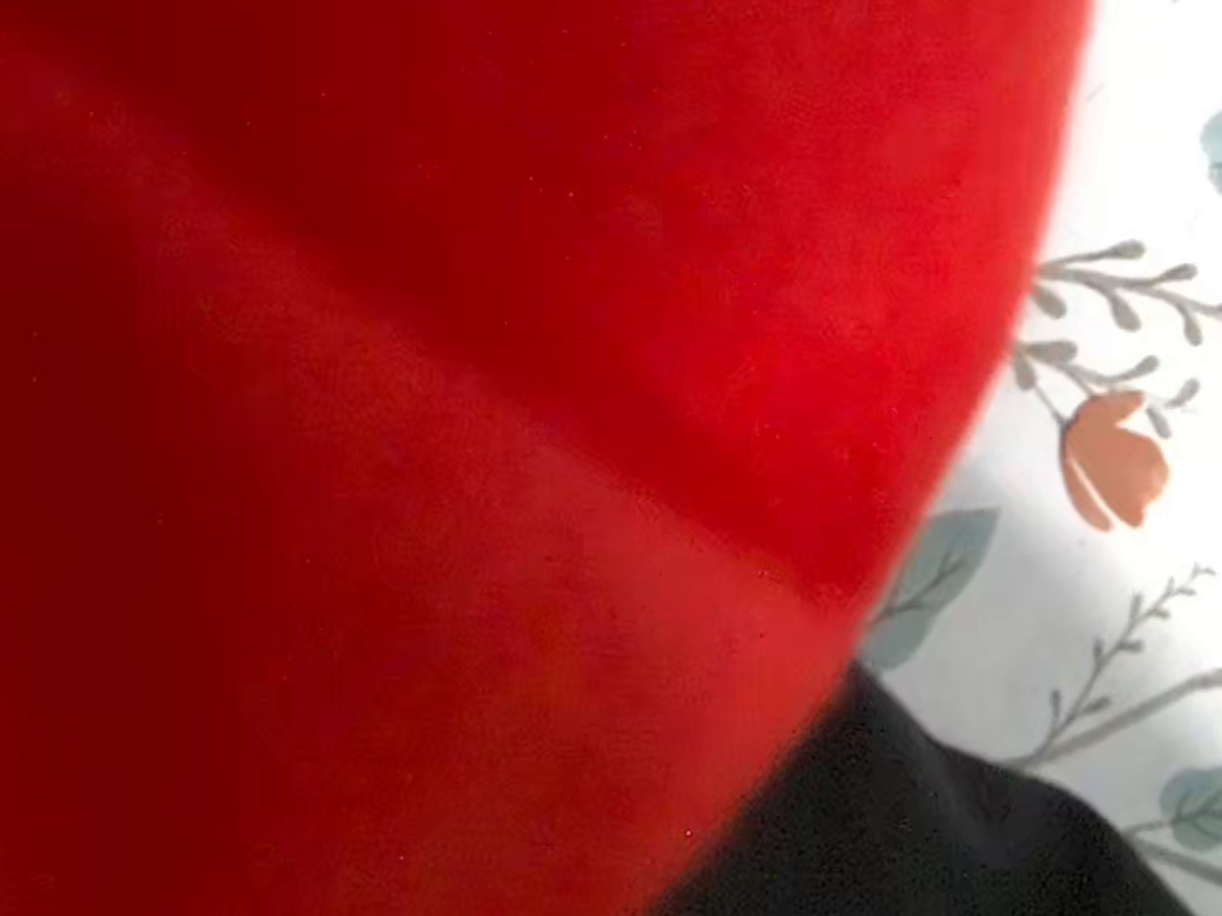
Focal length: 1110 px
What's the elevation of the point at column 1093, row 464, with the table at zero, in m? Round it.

about 0.00m

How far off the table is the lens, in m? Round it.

about 0.13m

